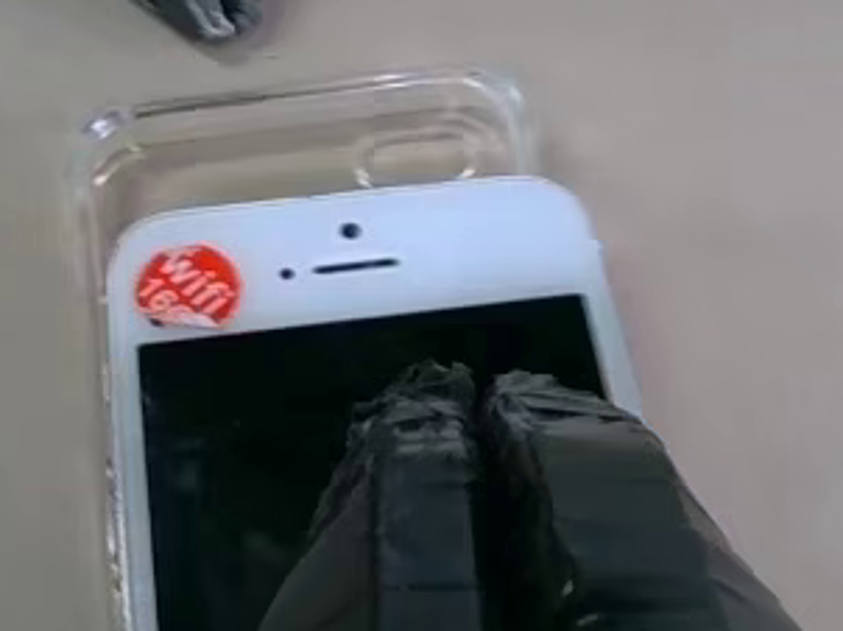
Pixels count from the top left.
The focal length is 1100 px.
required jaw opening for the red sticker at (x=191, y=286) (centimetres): 1.1
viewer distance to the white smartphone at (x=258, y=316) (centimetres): 11.8
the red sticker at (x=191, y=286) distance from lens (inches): 4.7
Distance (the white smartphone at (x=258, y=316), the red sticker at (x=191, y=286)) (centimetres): 0.8
